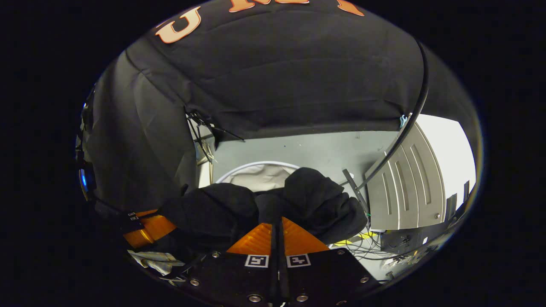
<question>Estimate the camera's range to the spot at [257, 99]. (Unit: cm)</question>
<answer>80.2</answer>
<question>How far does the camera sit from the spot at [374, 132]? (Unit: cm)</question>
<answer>97.2</answer>
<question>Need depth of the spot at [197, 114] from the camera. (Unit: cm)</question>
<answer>88.5</answer>
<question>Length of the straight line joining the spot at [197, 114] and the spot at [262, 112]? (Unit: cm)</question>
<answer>51.0</answer>
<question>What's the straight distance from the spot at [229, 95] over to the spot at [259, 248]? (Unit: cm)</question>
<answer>91.3</answer>
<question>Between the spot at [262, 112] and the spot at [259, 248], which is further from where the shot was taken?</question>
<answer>spot at [262, 112]</answer>
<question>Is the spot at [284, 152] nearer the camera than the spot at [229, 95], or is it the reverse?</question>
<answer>spot at [229, 95]</answer>
